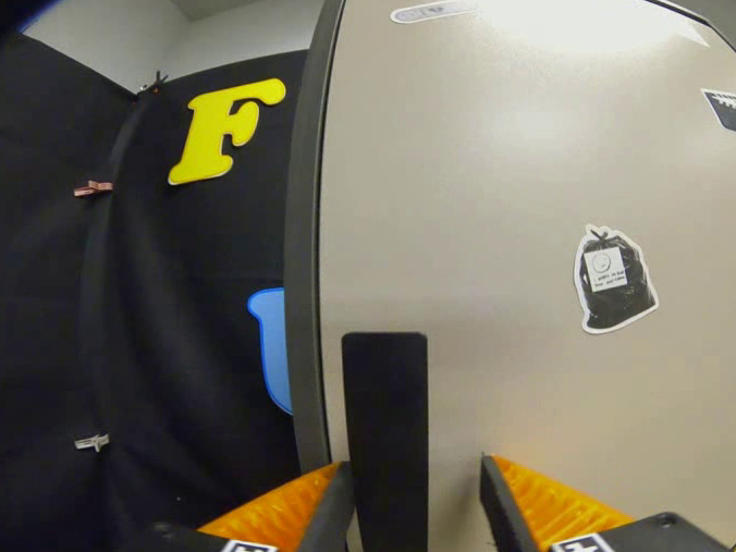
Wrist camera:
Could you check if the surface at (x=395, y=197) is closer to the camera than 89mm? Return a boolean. false
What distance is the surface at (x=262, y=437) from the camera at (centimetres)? 60.5cm
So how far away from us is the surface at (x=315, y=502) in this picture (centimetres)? 9.6cm
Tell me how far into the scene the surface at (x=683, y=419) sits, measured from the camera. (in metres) 0.125m
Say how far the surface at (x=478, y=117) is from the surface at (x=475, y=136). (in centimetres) 1.5cm
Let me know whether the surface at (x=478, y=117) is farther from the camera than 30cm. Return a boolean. false
